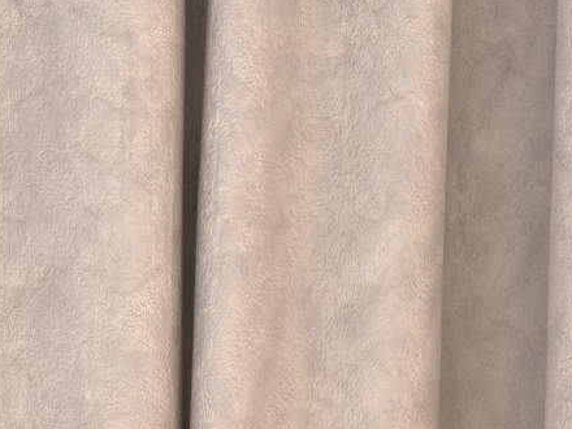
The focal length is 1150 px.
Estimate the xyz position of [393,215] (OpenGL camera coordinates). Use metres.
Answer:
(0.06, 0.00, -0.61)

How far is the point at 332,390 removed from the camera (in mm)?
627

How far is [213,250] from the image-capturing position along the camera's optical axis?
59 cm

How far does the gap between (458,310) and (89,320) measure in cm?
22

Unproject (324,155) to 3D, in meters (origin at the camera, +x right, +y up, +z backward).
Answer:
(0.02, 0.03, -0.62)

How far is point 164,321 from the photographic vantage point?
595mm

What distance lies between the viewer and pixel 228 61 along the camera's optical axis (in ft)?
1.91

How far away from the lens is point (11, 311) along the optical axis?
0.61 metres

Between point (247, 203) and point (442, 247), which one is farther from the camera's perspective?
point (442, 247)

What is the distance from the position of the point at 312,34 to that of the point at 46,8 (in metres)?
0.14

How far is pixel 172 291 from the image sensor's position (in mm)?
597

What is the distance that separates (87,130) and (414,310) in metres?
0.19

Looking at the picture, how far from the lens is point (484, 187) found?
2.24 feet

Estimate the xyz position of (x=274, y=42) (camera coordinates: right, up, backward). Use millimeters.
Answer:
(-6, 89, -593)

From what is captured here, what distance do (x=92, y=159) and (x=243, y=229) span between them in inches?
3.2

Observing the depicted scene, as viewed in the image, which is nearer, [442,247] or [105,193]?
[105,193]

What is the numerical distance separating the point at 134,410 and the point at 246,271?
9cm

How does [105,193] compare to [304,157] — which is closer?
[105,193]

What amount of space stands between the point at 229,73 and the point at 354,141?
0.26 feet

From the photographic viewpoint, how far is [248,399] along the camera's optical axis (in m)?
0.60

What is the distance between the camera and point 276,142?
60 cm
